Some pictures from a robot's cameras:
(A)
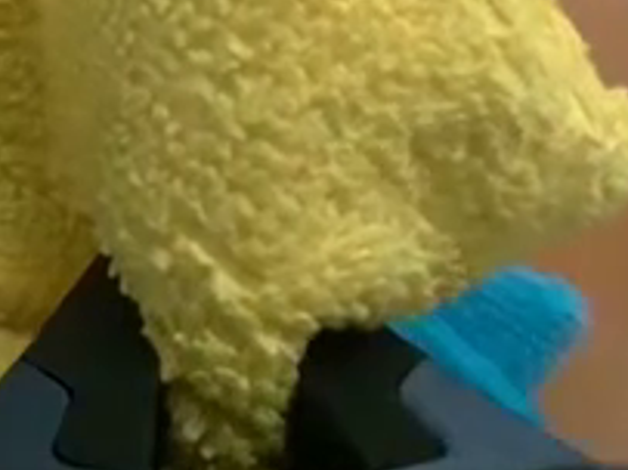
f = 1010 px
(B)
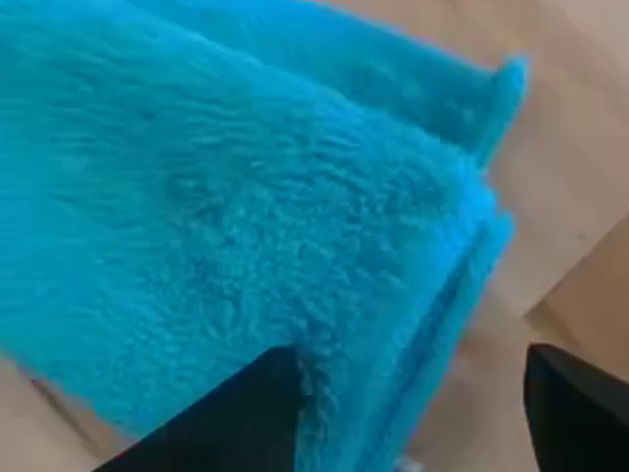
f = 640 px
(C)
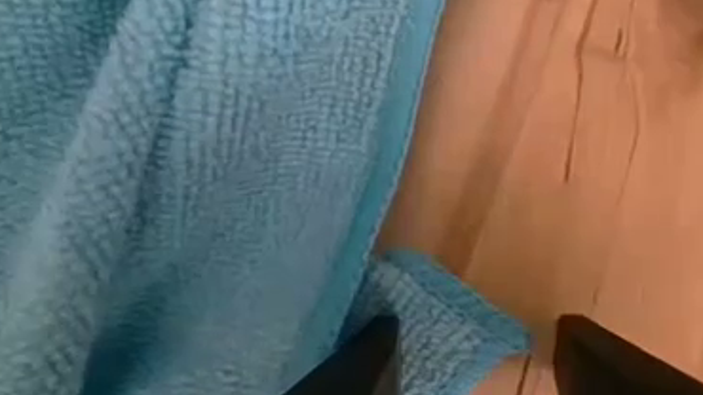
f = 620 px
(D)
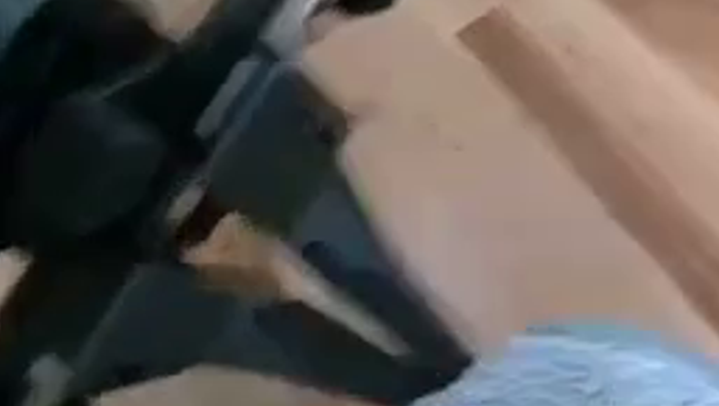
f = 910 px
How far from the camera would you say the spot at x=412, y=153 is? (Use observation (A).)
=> 8.6 cm
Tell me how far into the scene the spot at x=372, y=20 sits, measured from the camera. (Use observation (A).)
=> 8.6 cm
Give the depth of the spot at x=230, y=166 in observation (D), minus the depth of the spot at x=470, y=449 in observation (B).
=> 6.5 cm
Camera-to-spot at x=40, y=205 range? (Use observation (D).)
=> 17.2 cm
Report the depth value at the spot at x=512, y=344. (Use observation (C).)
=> 10.2 cm
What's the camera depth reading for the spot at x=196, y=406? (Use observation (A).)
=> 7.7 cm
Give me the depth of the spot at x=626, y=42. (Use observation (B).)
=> 10.2 cm
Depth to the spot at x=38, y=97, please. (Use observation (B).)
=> 12.5 cm
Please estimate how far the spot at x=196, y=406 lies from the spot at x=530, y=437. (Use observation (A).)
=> 2.3 cm
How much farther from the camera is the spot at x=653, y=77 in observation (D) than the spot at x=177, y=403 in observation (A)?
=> 18.8 cm
